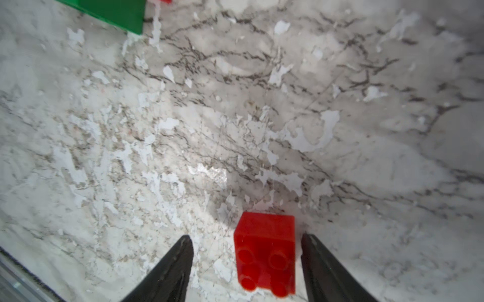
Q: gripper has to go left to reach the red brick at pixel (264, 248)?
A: No
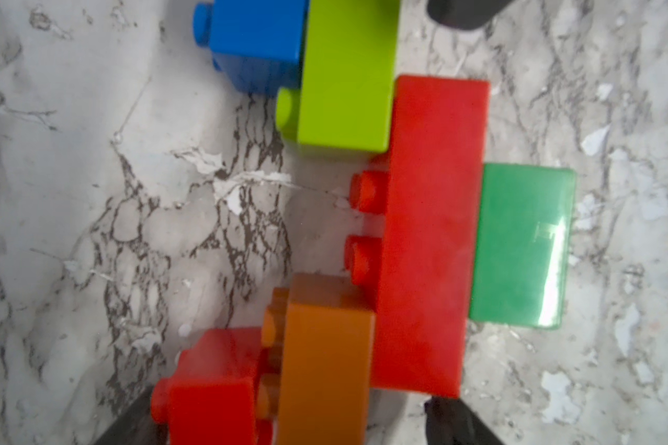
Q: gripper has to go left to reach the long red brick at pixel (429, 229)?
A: No
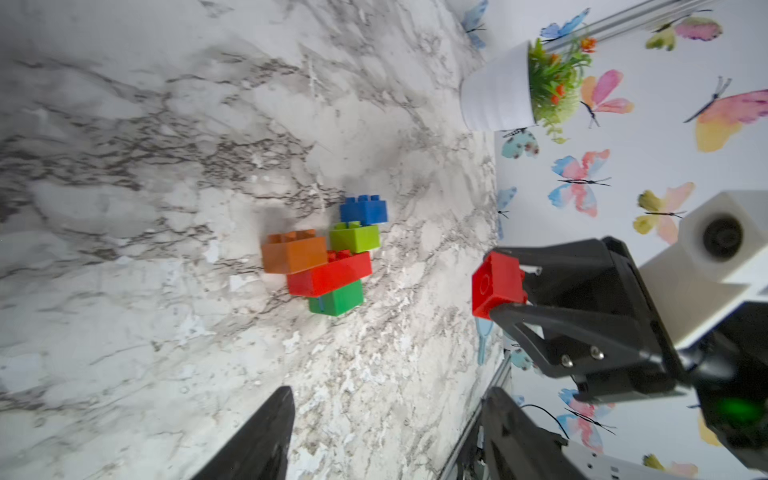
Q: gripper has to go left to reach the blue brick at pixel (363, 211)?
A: Yes
